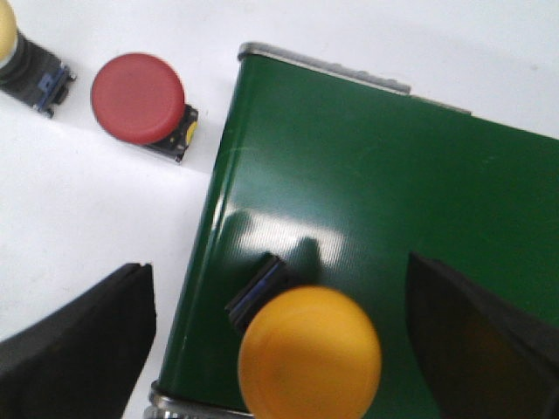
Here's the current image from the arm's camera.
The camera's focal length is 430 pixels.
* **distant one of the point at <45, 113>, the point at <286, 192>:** The point at <45, 113>
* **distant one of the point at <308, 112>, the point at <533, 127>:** The point at <533, 127>
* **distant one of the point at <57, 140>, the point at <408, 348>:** The point at <57, 140>
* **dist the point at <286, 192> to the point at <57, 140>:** 5.7 in
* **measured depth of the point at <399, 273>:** 7.8 in
